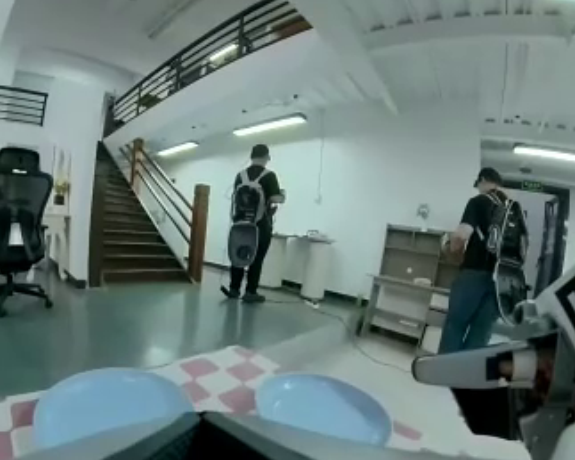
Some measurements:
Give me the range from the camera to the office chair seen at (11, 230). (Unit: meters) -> 1.14 m.
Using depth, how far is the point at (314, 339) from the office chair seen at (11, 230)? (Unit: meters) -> 2.43 m.
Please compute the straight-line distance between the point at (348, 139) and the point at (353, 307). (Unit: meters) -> 2.16 m.
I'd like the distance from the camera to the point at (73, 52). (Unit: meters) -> 4.62 m.
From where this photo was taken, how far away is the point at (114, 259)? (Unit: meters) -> 2.67 m.
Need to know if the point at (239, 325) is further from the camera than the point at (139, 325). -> Yes.
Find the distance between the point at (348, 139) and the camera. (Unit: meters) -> 3.75 m.
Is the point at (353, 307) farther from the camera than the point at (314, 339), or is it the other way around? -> The point at (353, 307).
